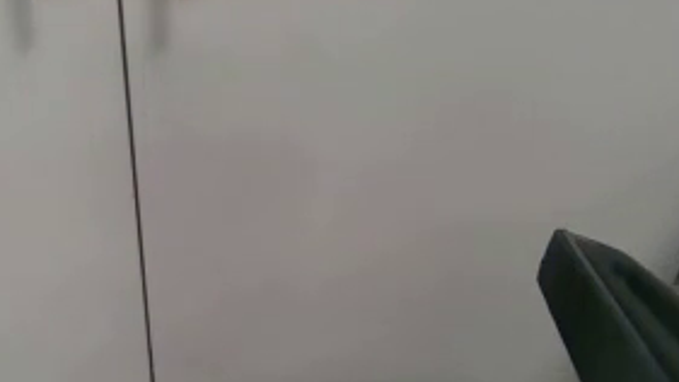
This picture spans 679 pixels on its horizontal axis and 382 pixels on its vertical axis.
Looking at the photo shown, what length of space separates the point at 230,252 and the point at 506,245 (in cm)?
20.4

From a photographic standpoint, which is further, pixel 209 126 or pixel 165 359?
pixel 165 359

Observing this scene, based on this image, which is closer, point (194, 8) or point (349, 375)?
point (194, 8)

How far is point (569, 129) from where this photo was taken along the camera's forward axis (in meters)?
0.555

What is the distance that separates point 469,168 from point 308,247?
127 mm

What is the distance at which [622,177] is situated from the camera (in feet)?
1.925

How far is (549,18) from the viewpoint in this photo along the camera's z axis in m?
0.504

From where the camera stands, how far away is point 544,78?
52.9 cm

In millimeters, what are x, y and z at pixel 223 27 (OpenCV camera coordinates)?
(-71, -96, 477)

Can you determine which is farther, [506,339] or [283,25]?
[506,339]

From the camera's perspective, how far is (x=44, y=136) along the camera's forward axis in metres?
0.504

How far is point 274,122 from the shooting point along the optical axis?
20.54 inches

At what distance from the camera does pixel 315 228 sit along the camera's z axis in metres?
0.581

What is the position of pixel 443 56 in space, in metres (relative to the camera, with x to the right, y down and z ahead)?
(0.059, -0.079, 0.509)

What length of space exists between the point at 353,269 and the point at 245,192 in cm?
11.3

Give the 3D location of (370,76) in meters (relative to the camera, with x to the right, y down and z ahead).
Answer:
(0.016, -0.069, 0.510)

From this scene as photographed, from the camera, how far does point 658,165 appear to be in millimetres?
583

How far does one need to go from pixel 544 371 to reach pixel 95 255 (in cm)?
39.9

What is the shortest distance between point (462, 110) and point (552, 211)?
0.380 feet

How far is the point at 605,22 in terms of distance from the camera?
0.511 metres

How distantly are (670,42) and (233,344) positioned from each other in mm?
376
